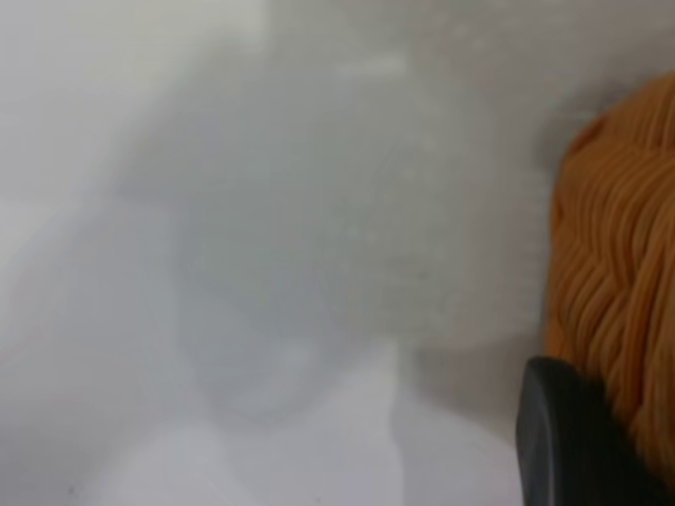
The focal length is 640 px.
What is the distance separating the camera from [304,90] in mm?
166

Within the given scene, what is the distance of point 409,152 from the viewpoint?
176 millimetres

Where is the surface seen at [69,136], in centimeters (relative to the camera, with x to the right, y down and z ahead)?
(-6.9, -3.1, 16.4)

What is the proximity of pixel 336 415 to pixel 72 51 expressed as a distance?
0.420 ft

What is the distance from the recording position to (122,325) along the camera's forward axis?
0.185 metres

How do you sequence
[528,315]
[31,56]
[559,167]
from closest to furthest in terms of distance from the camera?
[31,56] < [559,167] < [528,315]

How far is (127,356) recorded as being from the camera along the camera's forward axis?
7.44 inches

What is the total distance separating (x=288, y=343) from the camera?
0.194m

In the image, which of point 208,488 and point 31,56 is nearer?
point 31,56

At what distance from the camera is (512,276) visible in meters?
0.195

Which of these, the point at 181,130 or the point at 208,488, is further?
the point at 208,488

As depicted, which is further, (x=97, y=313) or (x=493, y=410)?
(x=493, y=410)

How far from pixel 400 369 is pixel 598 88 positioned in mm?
99

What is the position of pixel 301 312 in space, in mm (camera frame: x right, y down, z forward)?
(-13, 15, 191)

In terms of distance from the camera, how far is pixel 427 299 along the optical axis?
0.638 feet

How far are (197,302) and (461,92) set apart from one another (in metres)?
0.093

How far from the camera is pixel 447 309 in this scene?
197 mm

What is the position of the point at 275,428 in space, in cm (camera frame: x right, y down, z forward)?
(-2.2, 5.3, 20.5)

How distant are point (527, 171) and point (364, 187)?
0.153 ft

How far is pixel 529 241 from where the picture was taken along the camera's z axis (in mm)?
191

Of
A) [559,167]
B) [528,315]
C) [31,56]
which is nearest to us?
[31,56]

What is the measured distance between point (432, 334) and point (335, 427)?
4.4 cm

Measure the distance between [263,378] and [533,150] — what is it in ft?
0.340
